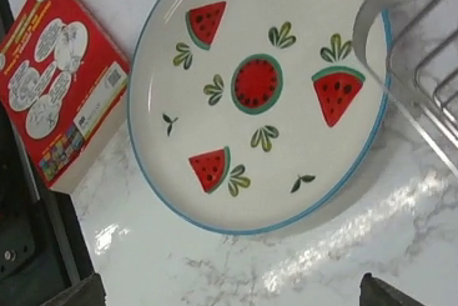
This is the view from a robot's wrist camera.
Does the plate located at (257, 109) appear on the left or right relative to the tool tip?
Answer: right
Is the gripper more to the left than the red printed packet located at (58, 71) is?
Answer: nope
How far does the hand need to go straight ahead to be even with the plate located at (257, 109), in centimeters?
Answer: about 20.1 cm
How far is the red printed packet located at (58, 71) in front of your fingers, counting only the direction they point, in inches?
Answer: about 12.8 in
